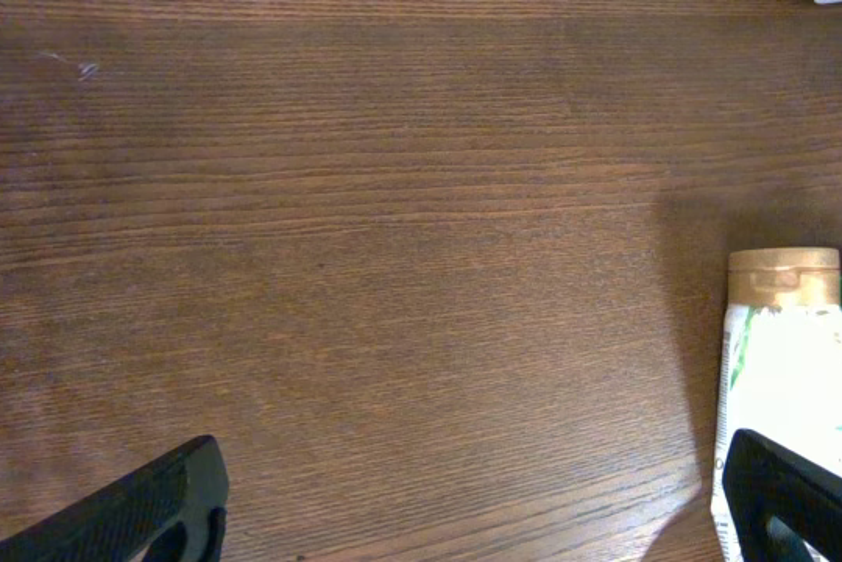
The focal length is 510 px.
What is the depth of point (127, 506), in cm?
6.9
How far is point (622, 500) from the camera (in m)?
0.257
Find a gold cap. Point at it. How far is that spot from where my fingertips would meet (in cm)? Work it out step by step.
Where the fingertips would meet: at (473, 461), depth ~ 9.5 cm
Gold cap: at (780, 275), depth ~ 23.6 cm
Ahead = object depth - fingertip depth = 23.6 - 9.5 = 14.1 cm
Right of the fingertips ~ 14.2 cm
Down from the fingertips ~ -3.7 cm
Straight-line distance = sqrt(ahead**2 + right**2 + down**2) = sqrt(14.1**2 + 14.2**2 + (-3.7)**2) = 20.4 cm
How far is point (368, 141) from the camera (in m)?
0.247
